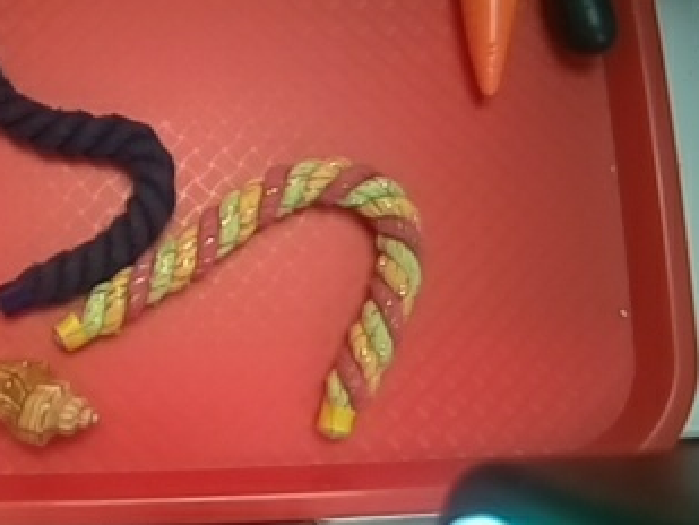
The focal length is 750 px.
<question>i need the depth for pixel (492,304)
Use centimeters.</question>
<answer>32.2</answer>
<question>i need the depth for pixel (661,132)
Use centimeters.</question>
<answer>33.5</answer>
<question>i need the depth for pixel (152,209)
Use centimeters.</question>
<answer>28.4</answer>
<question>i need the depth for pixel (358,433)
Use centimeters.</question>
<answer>30.0</answer>
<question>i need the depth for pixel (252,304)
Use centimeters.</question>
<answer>29.9</answer>
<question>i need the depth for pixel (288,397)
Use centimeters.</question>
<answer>29.7</answer>
